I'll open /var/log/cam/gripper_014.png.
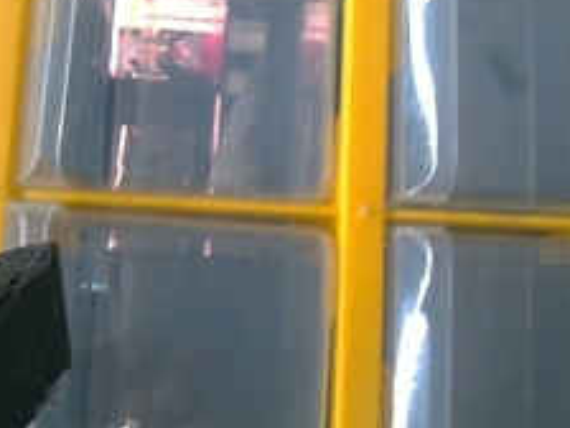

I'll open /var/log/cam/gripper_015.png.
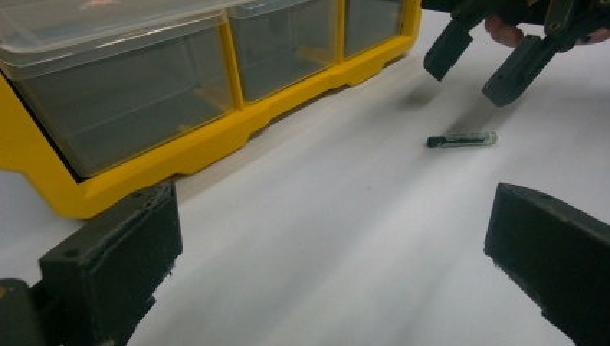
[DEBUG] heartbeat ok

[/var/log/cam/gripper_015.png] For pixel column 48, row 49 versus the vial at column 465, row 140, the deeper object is the vial at column 465, row 140.
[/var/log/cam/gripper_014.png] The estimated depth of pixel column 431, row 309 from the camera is 14 cm.
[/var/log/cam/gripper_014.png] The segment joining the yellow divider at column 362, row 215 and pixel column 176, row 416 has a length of 7 cm.
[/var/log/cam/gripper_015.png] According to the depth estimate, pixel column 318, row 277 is 17 cm from the camera.
